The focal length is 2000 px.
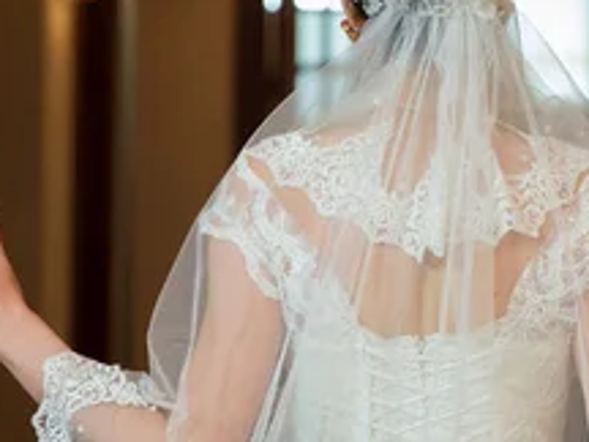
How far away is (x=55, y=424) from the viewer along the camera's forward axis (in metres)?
2.21

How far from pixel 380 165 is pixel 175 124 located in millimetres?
3882

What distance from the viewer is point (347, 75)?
2157 mm

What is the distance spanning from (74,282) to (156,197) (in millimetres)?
344

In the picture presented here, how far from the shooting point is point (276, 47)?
5986 mm

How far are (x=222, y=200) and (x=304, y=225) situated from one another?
10 cm

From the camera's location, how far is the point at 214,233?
2117 mm

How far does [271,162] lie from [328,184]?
0.24ft

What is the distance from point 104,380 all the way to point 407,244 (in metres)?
0.39

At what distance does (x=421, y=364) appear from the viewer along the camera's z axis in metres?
2.09

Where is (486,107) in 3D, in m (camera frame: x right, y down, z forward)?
(0.20, -0.12, 2.10)

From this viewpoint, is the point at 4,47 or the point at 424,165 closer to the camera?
the point at 424,165

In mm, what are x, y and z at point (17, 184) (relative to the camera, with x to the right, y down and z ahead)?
(-781, -105, 5705)

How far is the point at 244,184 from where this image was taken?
2.13 metres

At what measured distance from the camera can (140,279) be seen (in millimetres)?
5864

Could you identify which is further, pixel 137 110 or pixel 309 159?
pixel 137 110

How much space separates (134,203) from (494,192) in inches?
153

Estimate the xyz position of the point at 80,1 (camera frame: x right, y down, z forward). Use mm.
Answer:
(-621, -638, 5835)

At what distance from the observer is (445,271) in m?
2.06

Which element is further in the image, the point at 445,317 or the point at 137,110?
the point at 137,110

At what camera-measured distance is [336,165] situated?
2093mm
